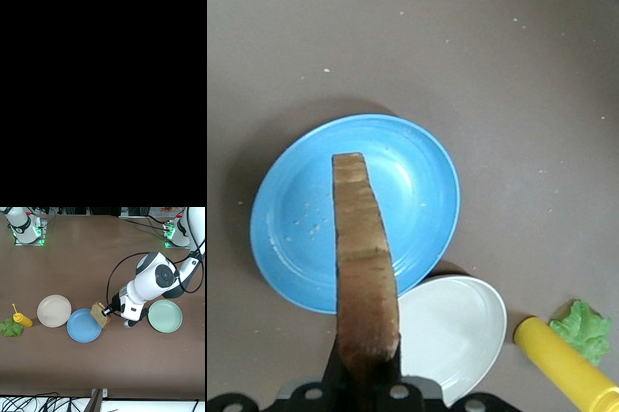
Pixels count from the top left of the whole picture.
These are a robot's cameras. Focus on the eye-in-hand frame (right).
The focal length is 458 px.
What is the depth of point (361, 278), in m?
0.137
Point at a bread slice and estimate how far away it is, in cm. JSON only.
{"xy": [364, 251], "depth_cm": 14.5}
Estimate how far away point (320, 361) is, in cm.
48.9
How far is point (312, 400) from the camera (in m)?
0.114
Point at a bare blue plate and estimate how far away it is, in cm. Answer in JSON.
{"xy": [293, 228], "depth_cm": 40.8}
